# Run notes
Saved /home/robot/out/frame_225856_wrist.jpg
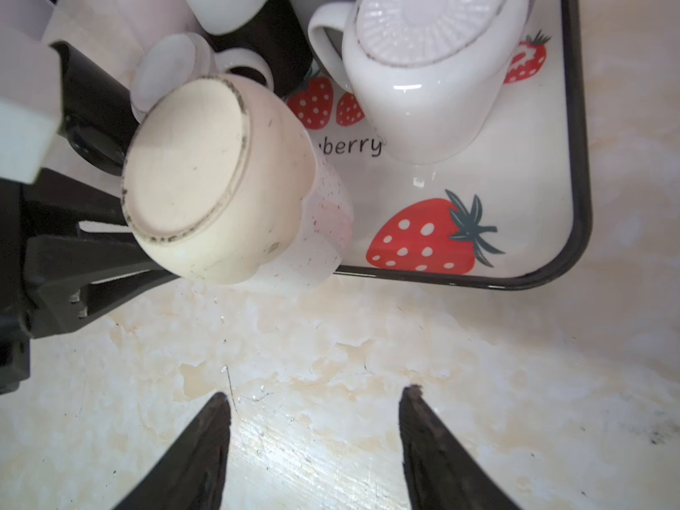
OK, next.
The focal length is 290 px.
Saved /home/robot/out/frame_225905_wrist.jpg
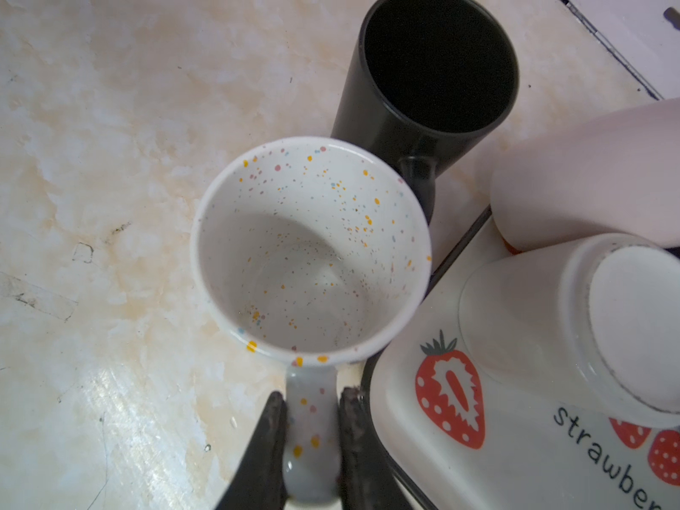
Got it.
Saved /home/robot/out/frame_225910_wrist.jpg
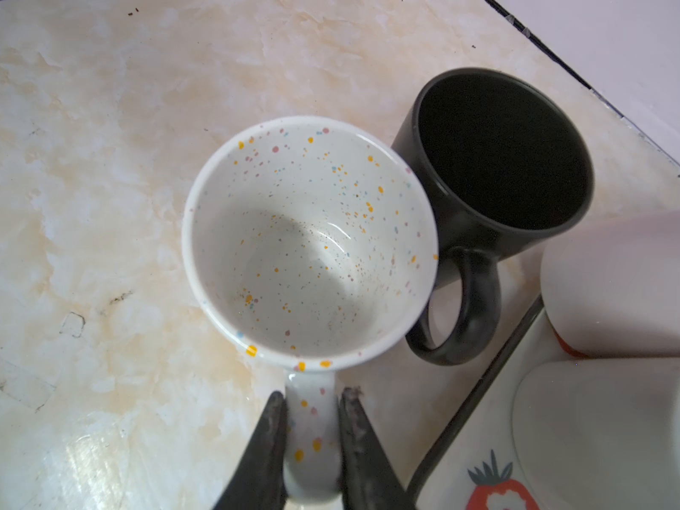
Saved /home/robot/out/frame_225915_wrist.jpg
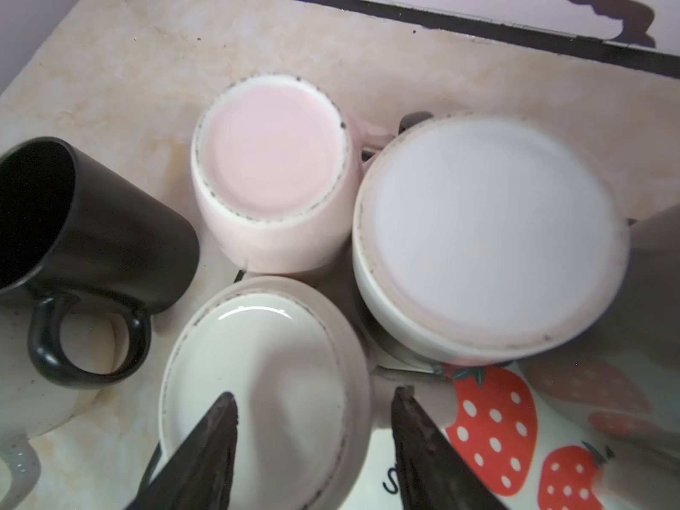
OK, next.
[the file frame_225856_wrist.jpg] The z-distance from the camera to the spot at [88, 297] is 146 mm.
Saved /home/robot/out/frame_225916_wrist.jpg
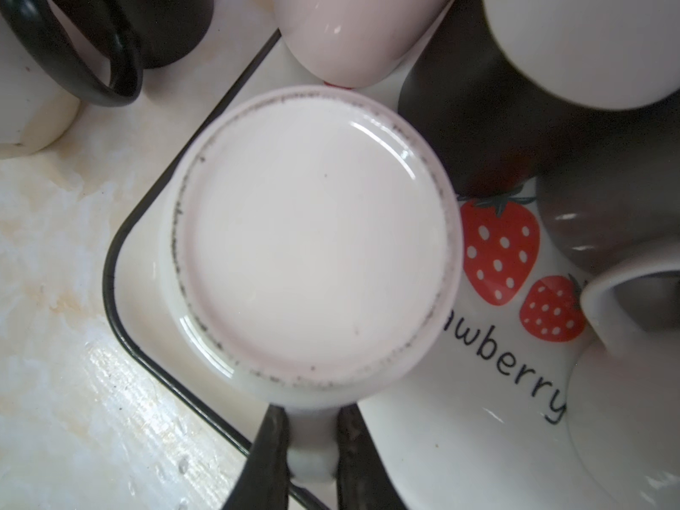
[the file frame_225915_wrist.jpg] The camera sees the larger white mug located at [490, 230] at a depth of 82 mm.
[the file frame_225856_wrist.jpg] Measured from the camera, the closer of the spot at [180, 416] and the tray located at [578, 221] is the tray located at [578, 221].
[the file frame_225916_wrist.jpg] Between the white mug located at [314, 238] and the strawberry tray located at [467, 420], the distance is 136 mm.
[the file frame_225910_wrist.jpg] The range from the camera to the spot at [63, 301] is 155 mm.
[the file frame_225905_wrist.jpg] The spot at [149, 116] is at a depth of 200 mm.
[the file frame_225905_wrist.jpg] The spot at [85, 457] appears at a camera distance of 158 mm.
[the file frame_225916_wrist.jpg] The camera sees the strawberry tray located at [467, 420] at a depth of 155 mm.
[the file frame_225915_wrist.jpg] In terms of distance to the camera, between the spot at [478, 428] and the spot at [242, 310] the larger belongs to the spot at [478, 428].
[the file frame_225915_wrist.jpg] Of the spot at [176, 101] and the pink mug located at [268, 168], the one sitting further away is the spot at [176, 101].
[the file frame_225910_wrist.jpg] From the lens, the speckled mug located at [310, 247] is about 188 mm away.
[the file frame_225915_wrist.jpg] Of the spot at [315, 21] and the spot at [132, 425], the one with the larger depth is the spot at [315, 21].
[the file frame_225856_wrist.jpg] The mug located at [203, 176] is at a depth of 105 mm.
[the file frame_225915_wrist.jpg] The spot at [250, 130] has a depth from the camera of 90 mm.
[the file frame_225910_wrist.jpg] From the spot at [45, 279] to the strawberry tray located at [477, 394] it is 260 mm.
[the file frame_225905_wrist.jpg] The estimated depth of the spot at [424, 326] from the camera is 210 mm.
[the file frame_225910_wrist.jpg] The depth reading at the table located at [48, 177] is 175 mm.
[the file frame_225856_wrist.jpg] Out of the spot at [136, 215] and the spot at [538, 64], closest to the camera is the spot at [136, 215].
